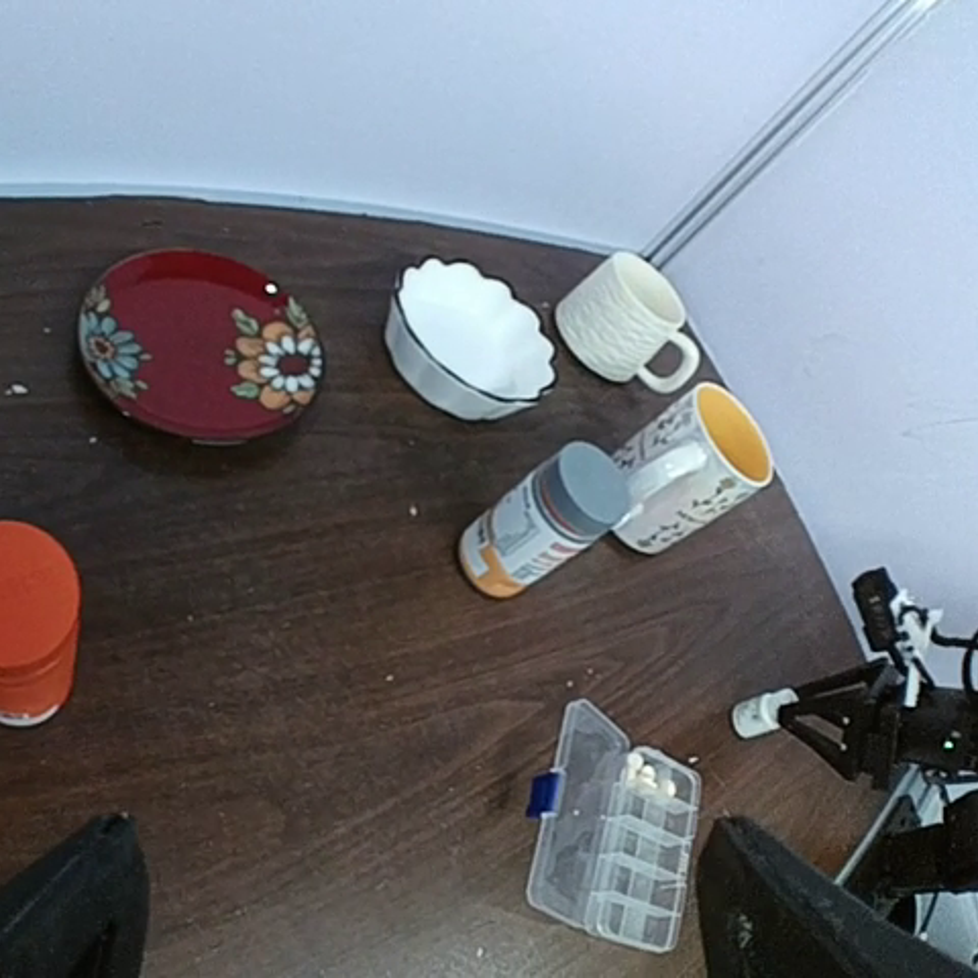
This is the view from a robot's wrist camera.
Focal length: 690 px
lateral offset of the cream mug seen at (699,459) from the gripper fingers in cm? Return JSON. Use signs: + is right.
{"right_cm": 18.4}
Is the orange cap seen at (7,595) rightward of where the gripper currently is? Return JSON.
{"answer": false}
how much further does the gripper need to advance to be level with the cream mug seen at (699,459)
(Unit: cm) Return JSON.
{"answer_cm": 34.7}
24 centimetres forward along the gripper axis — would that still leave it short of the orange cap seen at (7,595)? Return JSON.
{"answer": false}
